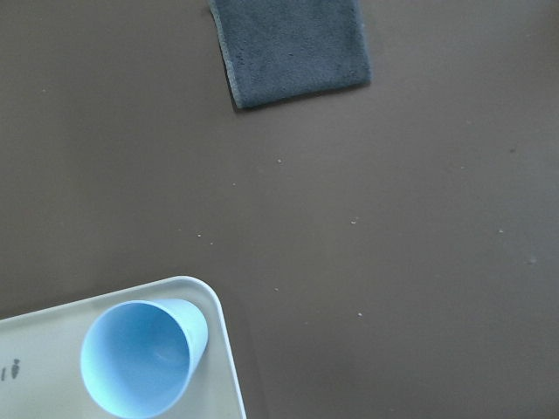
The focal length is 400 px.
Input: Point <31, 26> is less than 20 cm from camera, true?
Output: No.
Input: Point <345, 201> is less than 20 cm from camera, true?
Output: No.
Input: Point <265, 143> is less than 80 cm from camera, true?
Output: Yes.
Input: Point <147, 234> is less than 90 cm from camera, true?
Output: Yes.
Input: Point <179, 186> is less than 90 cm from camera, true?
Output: Yes.
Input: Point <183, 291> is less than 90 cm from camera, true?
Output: Yes.
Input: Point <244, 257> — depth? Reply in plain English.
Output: I'd estimate 35.1 cm.
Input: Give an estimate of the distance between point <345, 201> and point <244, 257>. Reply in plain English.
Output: approx 10.0 cm
